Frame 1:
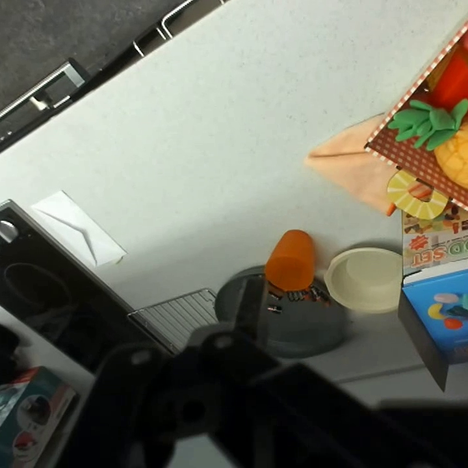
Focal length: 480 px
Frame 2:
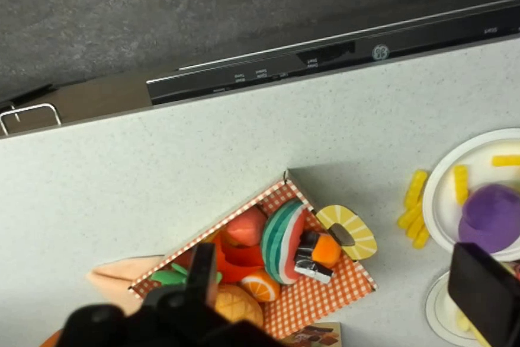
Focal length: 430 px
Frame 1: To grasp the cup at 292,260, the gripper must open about 75 mm.
